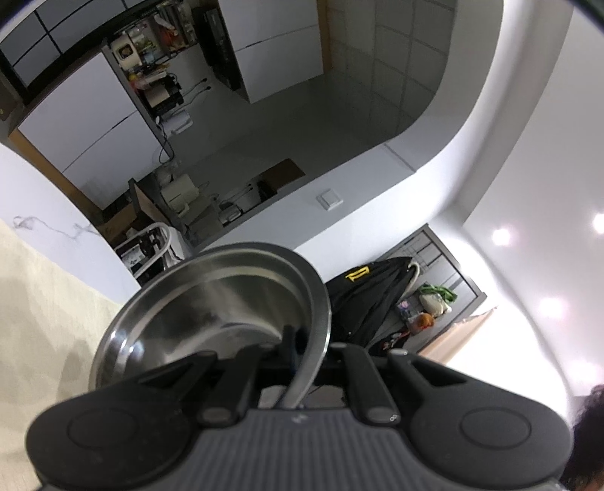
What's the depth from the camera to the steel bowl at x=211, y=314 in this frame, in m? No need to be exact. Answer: 0.17
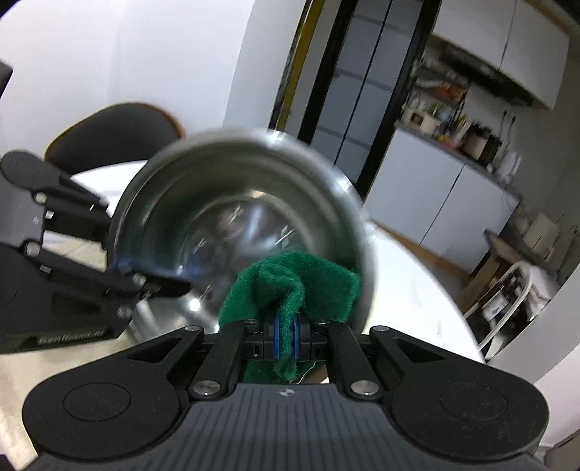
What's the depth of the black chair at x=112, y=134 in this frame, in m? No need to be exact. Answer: 0.56
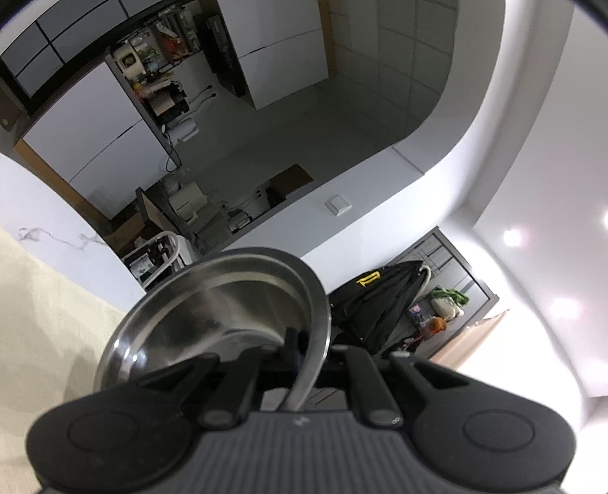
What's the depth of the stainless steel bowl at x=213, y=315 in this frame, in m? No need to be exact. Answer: 0.18
